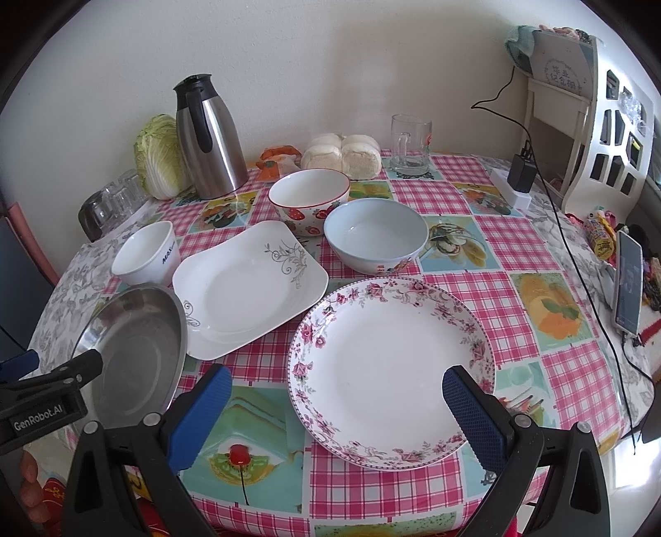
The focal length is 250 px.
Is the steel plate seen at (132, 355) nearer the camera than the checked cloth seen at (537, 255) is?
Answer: yes
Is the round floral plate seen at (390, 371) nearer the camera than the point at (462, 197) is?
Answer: yes
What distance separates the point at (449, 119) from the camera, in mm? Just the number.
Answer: 511
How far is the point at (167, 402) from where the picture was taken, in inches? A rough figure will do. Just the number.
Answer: 7
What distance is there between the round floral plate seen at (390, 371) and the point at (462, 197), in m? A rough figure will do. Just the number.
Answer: 0.35
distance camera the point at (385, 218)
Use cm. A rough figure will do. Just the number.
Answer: 30
